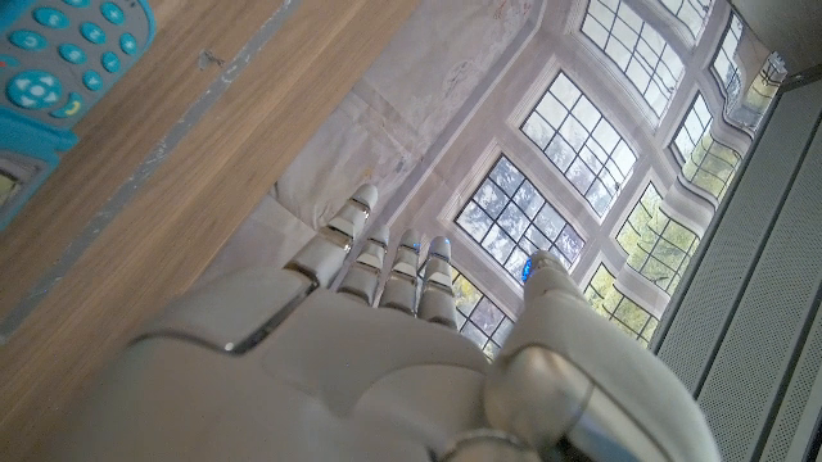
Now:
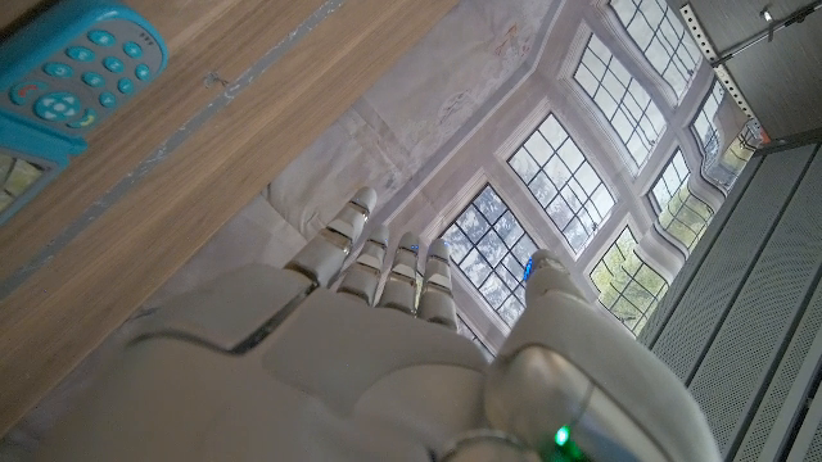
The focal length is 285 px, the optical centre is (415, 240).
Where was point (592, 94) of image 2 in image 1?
[603, 45]
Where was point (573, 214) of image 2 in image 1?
[594, 176]
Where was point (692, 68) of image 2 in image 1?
[708, 4]
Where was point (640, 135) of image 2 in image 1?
[657, 83]
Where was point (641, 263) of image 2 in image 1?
[668, 220]
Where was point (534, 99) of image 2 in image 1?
[542, 58]
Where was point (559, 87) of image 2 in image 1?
[567, 43]
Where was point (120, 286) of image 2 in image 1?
[137, 304]
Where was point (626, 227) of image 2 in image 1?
[649, 184]
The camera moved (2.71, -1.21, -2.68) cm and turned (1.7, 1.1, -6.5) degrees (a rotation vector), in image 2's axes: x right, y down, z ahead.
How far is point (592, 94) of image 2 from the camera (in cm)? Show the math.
In image 1: (603, 45)
Lens distortion: small, but non-square pixels can throw off triangulation
Depth ≈ 73.8 cm
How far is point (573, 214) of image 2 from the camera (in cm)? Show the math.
In image 1: (594, 176)
Lens distortion: small
Without the rotation = (594, 176) rotated by (-1.7, -1.1, 6.5) degrees = (591, 205)
Disparity in x = 591 − 573 = 18 px
Pixels from centre = 591 − 415 = 176 px
Depth = (focal length × move right − pixels from centre × move ahead) / disparity = (285 × 2.71 − 176 × (-2.68)) / 18 = (772.35 − (-471.68)) / 18 = 1244.03 / 18 = 69.1 cm
